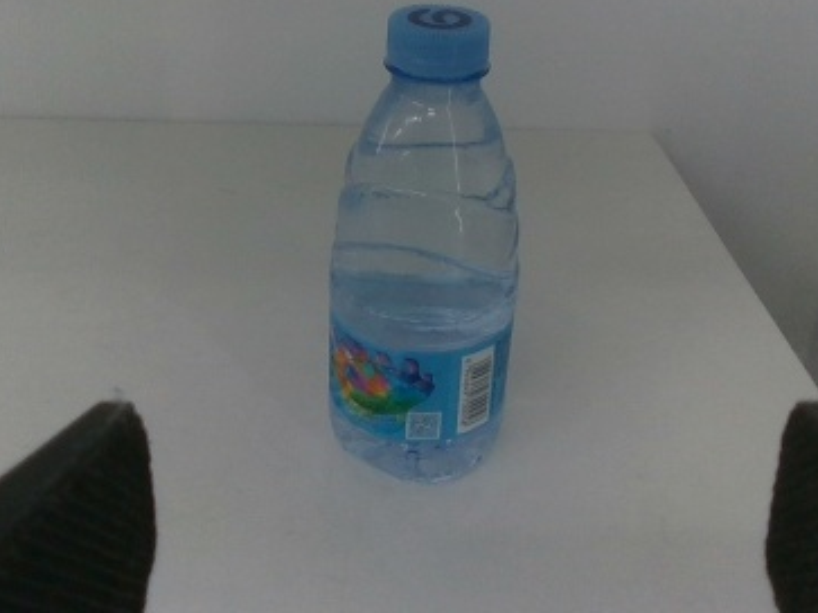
**Question:** What is the fingertip distance to the bottle?
**Answer:** approx 8.2 in

